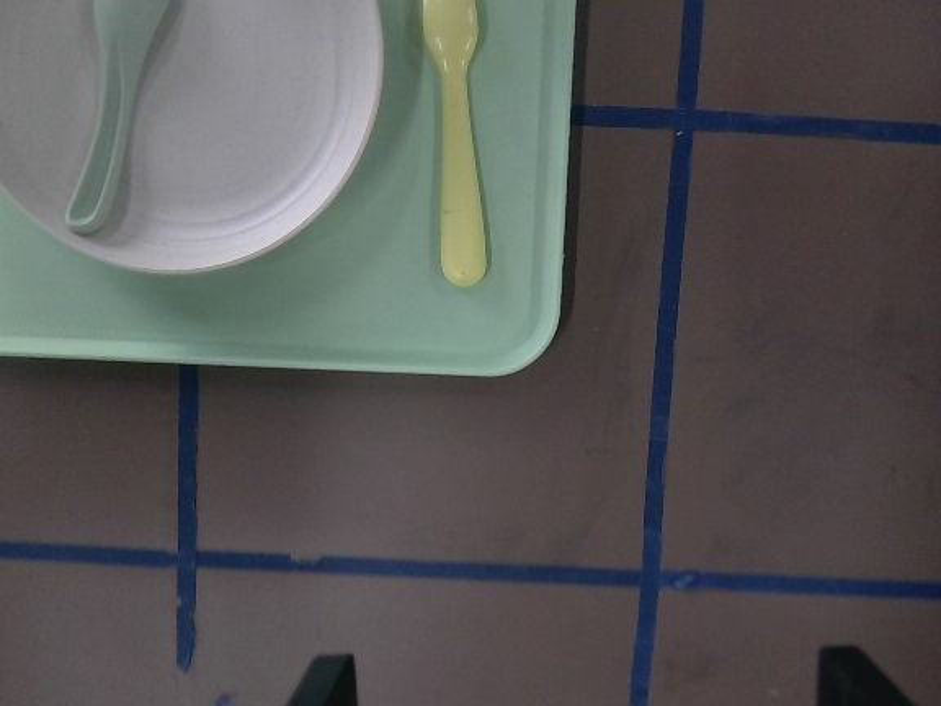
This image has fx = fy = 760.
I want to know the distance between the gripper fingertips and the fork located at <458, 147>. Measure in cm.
Right now, the fork located at <458, 147> is 27.7 cm from the gripper tips.
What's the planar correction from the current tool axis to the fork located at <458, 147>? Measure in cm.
The sideways and vertical offset from the gripper's axis to the fork located at <458, 147> is 4.7 cm left and 15.5 cm up.
